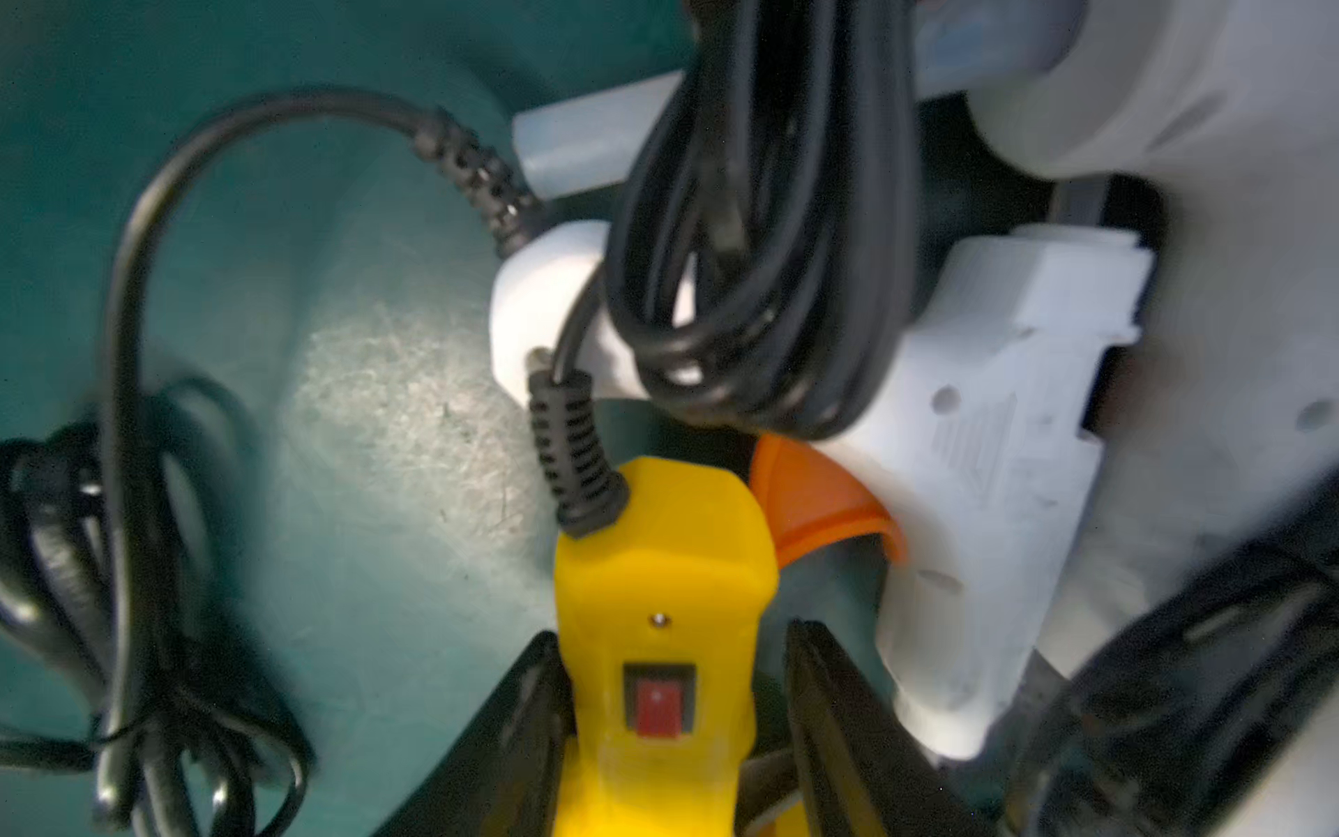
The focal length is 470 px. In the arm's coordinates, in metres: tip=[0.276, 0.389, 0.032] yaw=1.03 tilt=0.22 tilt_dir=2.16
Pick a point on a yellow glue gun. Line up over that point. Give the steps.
Yellow glue gun: pixel (655, 653)
Where the gripper would land: (692, 674)
Gap right in the image ≈ -0.009 m
Gap up in the image ≈ 0.023 m
Image right, in the arm's axes = (cos(yaw), sin(yaw)) = (cos(1.03), sin(1.03)) = (0.515, 0.857)
Image up, in the arm's axes = (-sin(yaw), cos(yaw)) = (-0.857, 0.515)
Move = gap right · image right + gap up · image up = -0.009 · (0.515, 0.857) + 0.023 · (-0.857, 0.515) = (-0.024, 0.004) m
Goal = tip + move = (0.276, 0.389) + (-0.024, 0.004) = (0.252, 0.393) m
Distance to move = √((-0.024)² + 0.004²) = 0.024 m
Lined up already (within 0.02 m)? 0.024 ≥ 0.02, so no
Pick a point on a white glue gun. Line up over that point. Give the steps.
White glue gun: pixel (977, 448)
Where the gripper would land: (692, 674)
Gap right in the image ≈ 0.045 m
Gap up in the image ≈ 0.047 m
Image right, in the arm's axes = (cos(yaw), sin(yaw)) = (cos(1.03), sin(1.03)) = (0.515, 0.857)
Image up, in the arm's axes = (-sin(yaw), cos(yaw)) = (-0.857, 0.515)
Move = gap right · image right + gap up · image up = 0.045 · (0.515, 0.857) + 0.047 · (-0.857, 0.515) = (-0.017, 0.063) m
Goal = tip + move = (0.276, 0.389) + (-0.017, 0.063) = (0.259, 0.452) m
Distance to move = √((-0.017)² + 0.063²) = 0.065 m
Lined up already (within 0.02 m)? 0.065 ≥ 0.02, so no
